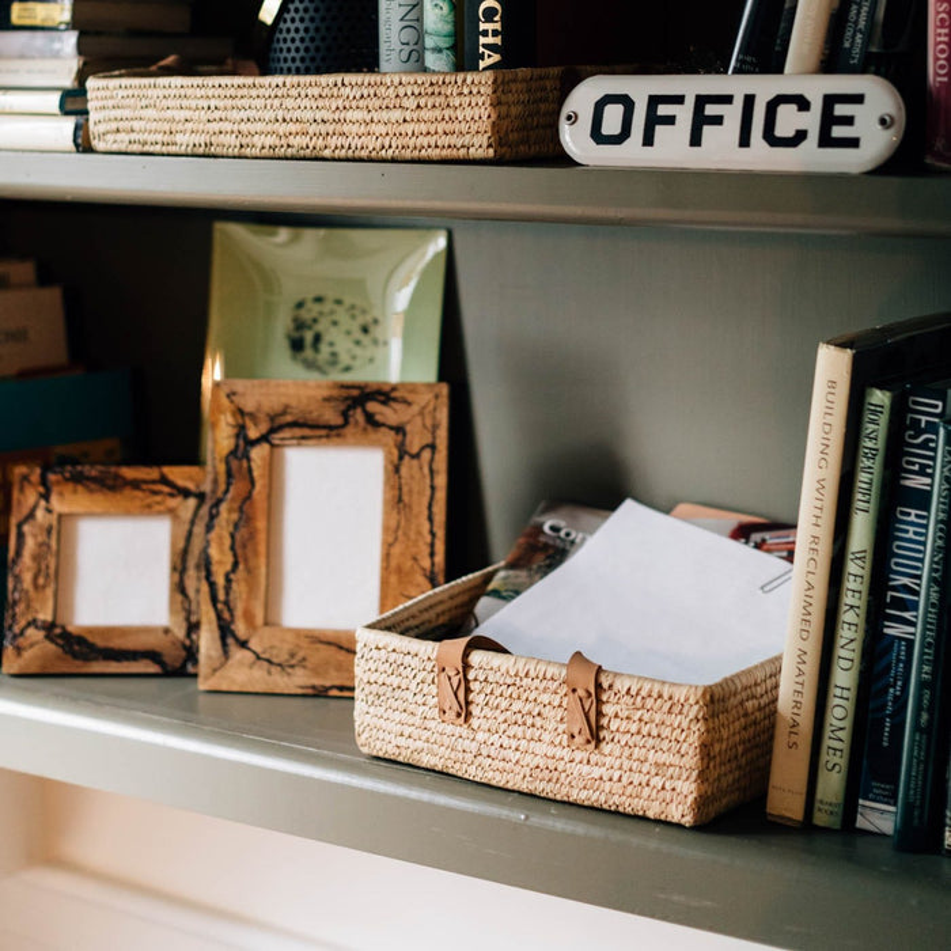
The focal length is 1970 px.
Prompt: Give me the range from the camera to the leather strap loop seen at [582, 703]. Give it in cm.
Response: 119.5

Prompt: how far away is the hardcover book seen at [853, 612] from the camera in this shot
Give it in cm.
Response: 116.2

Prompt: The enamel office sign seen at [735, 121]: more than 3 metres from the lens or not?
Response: No.

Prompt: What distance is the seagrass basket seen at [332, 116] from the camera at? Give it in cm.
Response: 125.0

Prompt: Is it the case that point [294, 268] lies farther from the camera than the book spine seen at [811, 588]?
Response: Yes.

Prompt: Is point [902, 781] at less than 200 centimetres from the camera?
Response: Yes.

